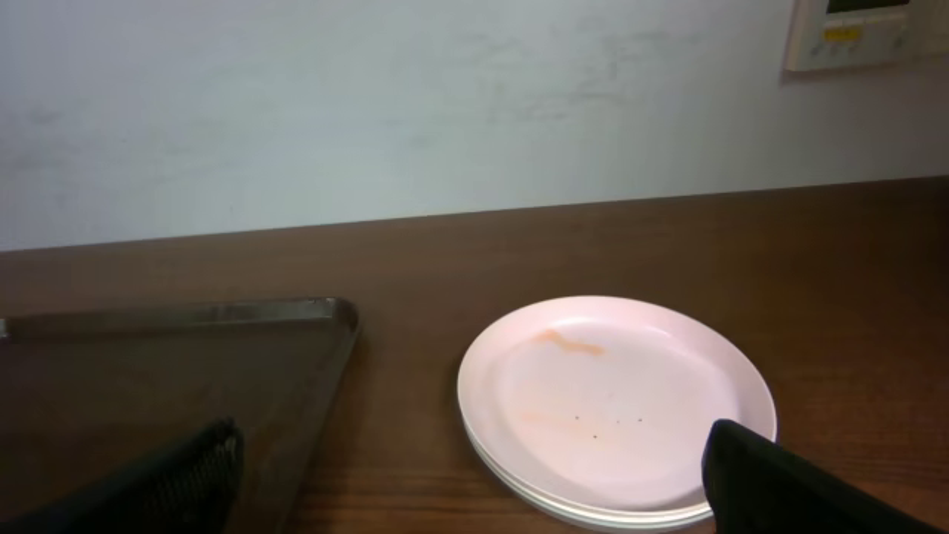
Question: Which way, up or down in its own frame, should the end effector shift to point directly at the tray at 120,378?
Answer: down

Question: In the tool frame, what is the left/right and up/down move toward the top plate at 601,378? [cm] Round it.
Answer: right: 9 centimetres, down: 13 centimetres

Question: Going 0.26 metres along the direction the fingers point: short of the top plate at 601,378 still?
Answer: no

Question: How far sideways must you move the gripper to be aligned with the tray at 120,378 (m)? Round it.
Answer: left: 0.29 metres

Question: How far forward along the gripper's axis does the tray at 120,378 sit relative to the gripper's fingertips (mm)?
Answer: 246 millimetres

